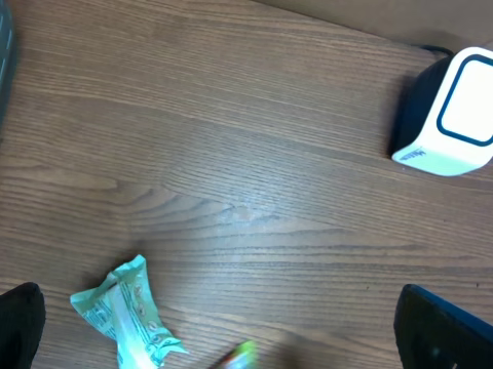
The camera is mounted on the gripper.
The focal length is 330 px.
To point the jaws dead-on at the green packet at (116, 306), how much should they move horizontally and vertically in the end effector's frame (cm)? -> left by 9.2 / down by 16.8
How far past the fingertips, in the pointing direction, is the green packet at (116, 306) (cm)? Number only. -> 16.0
